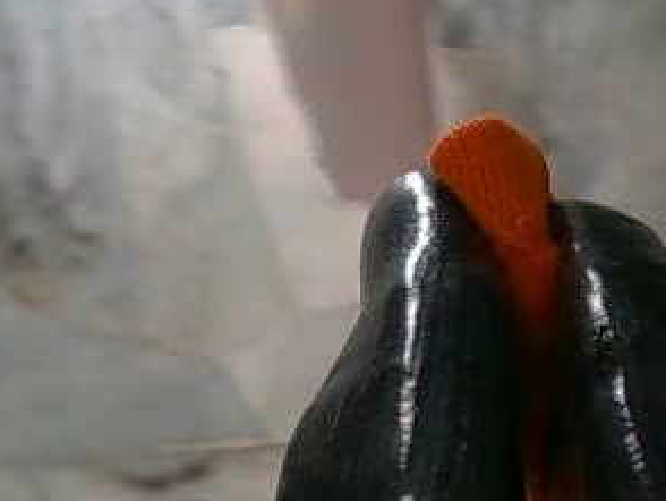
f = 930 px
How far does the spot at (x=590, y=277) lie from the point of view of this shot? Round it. About 0.07 meters from the camera.
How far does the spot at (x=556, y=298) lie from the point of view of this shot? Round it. About 0.07 meters from the camera.
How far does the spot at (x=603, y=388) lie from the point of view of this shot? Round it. About 0.06 meters from the camera.
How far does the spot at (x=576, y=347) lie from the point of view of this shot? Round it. About 0.07 meters from the camera.
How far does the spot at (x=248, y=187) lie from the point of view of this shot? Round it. About 0.96 meters from the camera.
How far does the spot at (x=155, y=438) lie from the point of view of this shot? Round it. About 0.88 meters from the camera.
